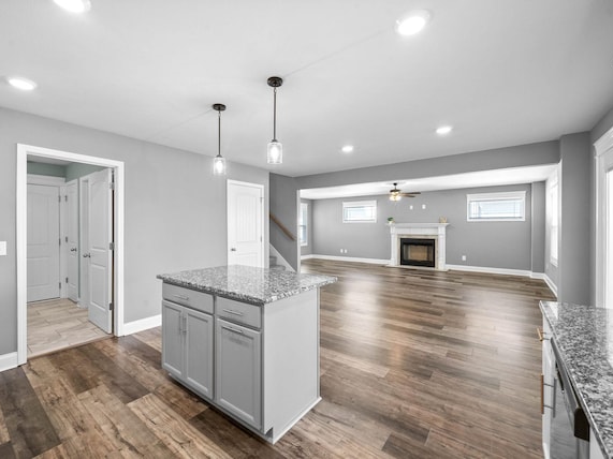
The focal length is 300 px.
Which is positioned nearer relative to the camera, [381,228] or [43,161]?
[43,161]

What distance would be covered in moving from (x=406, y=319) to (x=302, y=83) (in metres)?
3.42

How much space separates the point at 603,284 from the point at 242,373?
3.81m

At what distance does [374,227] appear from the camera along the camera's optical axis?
10.1 meters

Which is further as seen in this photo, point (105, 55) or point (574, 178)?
point (574, 178)

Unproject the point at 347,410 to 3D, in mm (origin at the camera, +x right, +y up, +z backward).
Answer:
(290, -1310, -2157)

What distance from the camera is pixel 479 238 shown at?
841 cm

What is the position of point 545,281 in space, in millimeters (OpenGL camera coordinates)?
(5464, -1192, -7056)

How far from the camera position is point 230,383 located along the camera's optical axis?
76.2 inches

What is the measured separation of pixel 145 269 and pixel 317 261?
24.1ft

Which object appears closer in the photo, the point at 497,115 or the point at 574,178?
the point at 497,115

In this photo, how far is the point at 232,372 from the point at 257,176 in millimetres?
3956

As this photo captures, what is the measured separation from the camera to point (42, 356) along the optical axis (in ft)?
9.34

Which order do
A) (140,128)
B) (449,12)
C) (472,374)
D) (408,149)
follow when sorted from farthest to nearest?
1. (408,149)
2. (140,128)
3. (472,374)
4. (449,12)

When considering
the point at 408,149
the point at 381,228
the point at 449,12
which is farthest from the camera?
the point at 381,228

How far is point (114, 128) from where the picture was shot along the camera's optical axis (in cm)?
321

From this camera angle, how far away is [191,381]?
220 centimetres

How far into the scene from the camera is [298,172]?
19.9 feet

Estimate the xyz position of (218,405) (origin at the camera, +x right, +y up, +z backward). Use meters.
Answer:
(-0.63, -1.25, -2.06)

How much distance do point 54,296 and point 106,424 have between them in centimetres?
427

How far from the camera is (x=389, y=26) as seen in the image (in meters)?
1.67

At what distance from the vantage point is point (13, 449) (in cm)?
168

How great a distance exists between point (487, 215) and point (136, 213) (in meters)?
8.50
